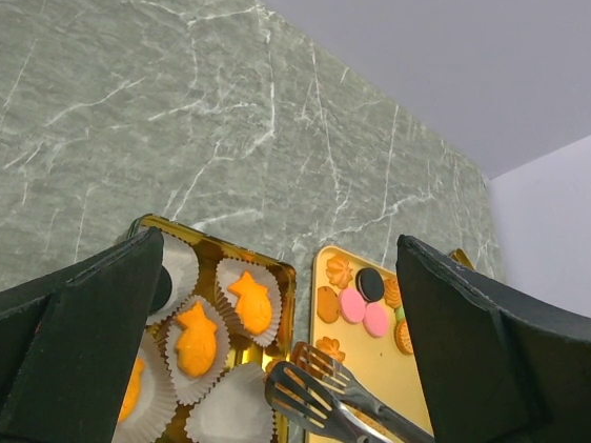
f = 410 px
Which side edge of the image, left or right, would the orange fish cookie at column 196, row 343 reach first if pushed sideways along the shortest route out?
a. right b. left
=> b.
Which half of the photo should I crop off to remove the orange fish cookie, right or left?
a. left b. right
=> a.
